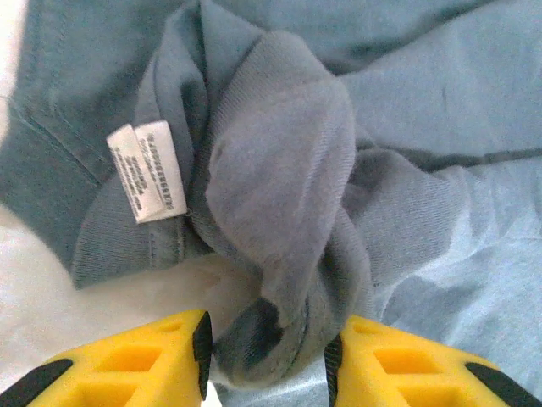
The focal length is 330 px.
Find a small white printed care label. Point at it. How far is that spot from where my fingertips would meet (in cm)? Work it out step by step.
Where the fingertips would meet: pixel (268, 328), depth ≈ 9.4 cm
Small white printed care label: pixel (148, 169), depth ≈ 9.4 cm
Forward = object depth - fingertip depth = 9.4 - 9.4 = 0.0 cm
Right of the fingertips ≈ -3.4 cm
Down from the fingertips ≈ -4.5 cm
Distance = √(forward² + right² + down²) = √(0.0² + (-3.4)² + (-4.5)²) = 5.6 cm
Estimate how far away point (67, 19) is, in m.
0.112
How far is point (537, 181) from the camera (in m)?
0.178
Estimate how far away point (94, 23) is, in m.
0.115
